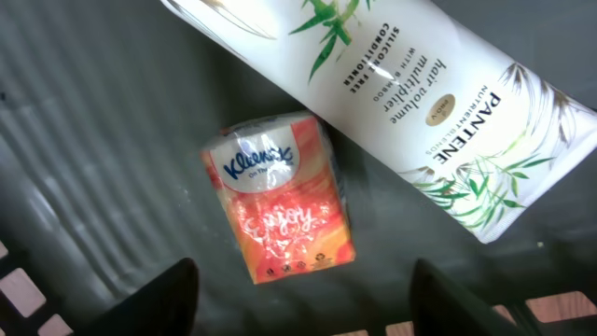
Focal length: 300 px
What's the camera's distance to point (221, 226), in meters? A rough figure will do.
0.17 meters
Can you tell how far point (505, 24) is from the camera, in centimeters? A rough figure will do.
13 centimeters
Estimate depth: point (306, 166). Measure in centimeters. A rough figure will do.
13 centimeters
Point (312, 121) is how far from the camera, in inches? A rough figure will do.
5 inches
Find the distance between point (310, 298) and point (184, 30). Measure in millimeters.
161 millimeters
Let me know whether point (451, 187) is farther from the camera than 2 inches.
Yes
